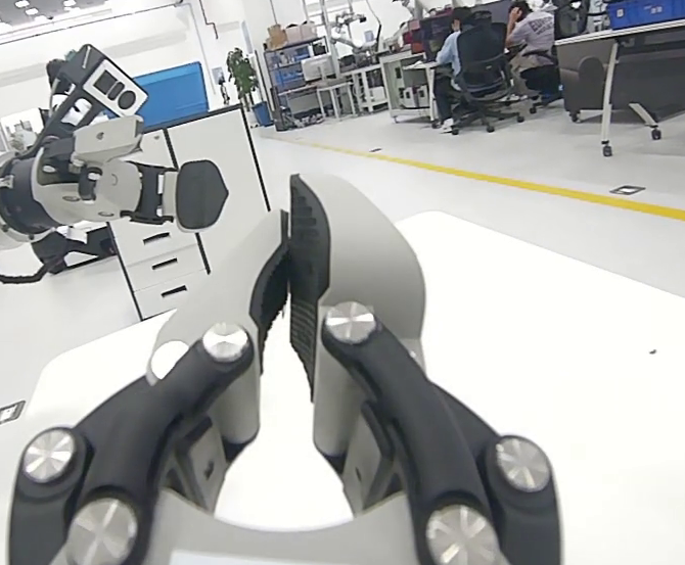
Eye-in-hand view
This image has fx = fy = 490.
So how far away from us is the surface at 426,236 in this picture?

69.6 cm

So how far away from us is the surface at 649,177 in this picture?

263.4 cm

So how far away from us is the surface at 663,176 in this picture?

261.0 cm

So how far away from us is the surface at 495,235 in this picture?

64.5 cm

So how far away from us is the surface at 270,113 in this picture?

642.7 cm

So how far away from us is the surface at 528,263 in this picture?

56.8 cm

